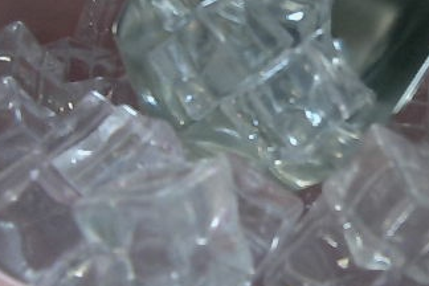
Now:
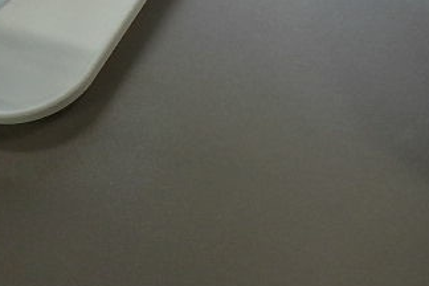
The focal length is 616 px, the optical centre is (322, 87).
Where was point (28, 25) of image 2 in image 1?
out of view
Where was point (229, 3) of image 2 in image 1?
out of view
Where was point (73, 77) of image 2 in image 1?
out of view
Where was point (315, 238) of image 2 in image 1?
out of view
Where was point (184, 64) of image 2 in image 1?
out of view
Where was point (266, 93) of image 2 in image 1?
out of view
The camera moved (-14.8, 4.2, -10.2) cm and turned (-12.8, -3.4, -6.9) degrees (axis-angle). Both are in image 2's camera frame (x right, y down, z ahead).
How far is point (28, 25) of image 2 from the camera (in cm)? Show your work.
Same point in image 1: out of view, so can't triangulate
Depth ≈ 30.1 cm
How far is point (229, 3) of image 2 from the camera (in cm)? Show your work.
Same point in image 1: out of view, so can't triangulate
Depth ≈ 32.2 cm
